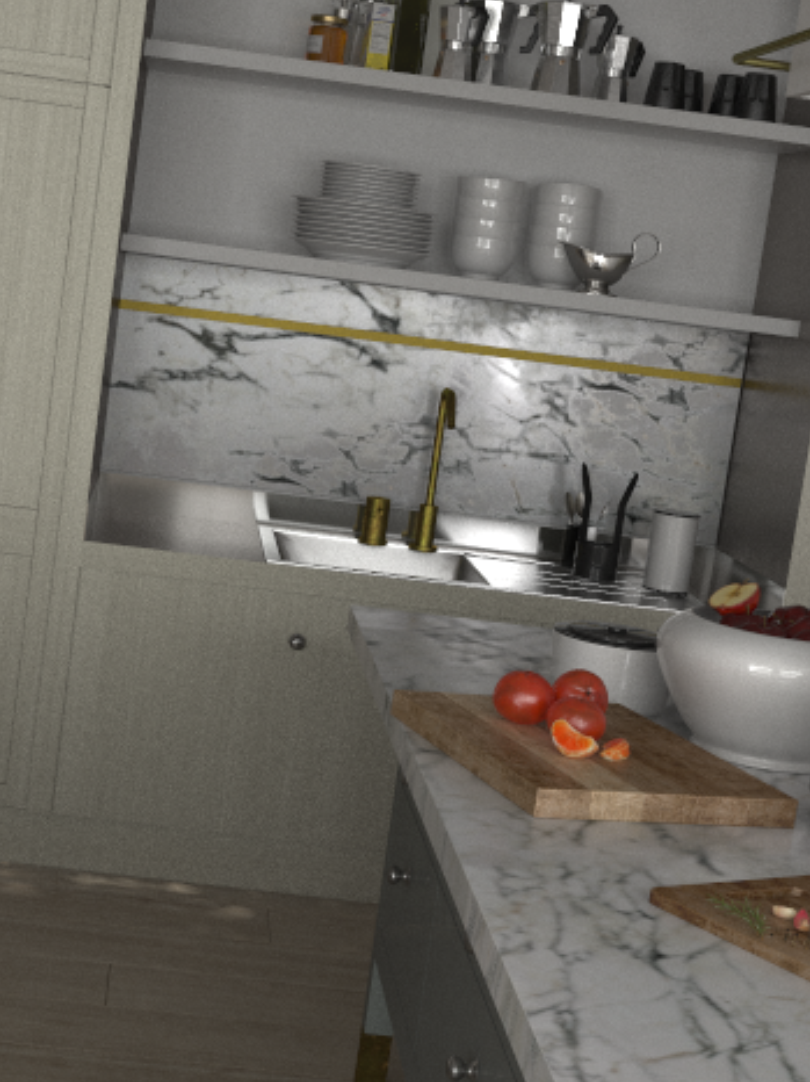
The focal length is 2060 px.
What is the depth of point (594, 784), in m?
2.206
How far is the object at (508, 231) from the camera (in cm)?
425.0
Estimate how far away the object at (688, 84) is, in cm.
412.5
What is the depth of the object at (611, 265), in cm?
411.8
